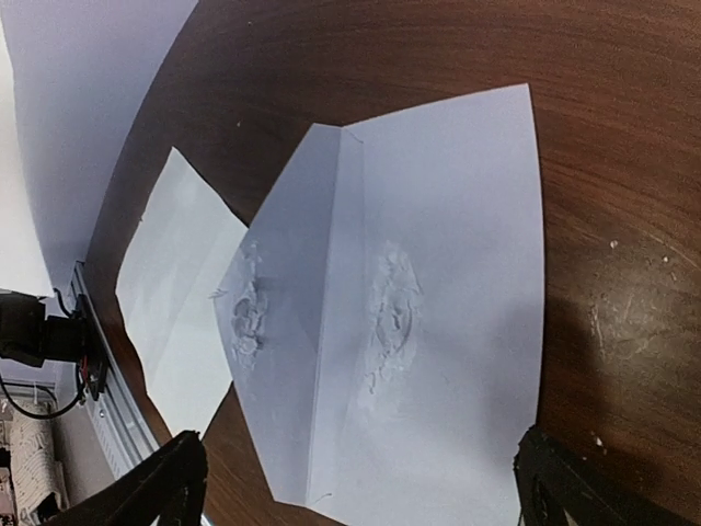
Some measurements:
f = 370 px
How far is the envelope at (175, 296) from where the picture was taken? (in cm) 28.8
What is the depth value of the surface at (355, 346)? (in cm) 17.7
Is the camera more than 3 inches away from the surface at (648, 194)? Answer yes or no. Yes.
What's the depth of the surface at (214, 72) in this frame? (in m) 0.350
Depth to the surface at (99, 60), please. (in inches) 18.2
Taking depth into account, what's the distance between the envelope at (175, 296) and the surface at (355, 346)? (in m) 0.188
